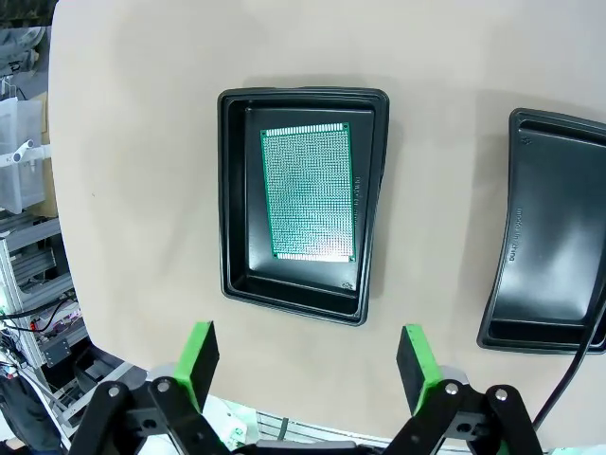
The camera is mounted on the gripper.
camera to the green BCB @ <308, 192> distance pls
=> Roughly 11.5 in.
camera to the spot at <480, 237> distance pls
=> Roughly 10.0 in.
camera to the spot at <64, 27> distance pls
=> Roughly 13.5 in.
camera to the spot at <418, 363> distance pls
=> Roughly 4.2 in.
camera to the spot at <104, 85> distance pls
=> Roughly 13.4 in.
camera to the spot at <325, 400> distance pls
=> Roughly 14.0 in.
